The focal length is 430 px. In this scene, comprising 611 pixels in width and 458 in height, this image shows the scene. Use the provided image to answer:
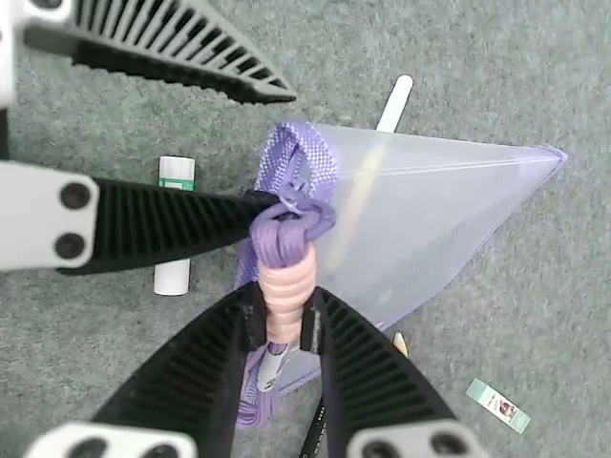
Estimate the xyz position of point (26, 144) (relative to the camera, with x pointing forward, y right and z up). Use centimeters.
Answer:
(23.3, -15.6, 4.6)

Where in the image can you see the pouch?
(430,211)

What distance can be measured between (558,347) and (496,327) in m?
0.07

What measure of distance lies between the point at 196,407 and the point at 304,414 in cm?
24.5

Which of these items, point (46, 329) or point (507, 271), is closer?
point (46, 329)

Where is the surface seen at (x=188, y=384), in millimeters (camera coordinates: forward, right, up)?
(84, -25, -30)

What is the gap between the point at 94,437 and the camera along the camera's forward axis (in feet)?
0.22

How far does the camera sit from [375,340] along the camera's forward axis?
0.334ft

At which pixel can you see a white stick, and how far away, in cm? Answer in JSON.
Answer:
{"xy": [393, 100], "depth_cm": 29.0}

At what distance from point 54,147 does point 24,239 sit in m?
0.18

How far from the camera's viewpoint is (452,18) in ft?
1.00

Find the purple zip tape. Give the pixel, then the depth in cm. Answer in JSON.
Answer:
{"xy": [297, 157], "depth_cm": 14.2}

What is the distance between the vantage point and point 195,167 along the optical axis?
0.26m

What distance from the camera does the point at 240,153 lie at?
0.884ft

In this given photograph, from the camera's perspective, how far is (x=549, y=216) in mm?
352

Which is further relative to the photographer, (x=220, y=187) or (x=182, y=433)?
(x=220, y=187)

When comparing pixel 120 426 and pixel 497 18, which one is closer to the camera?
pixel 120 426

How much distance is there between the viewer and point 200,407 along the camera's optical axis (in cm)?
8.0

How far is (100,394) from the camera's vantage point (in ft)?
0.85

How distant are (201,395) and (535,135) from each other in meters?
0.34
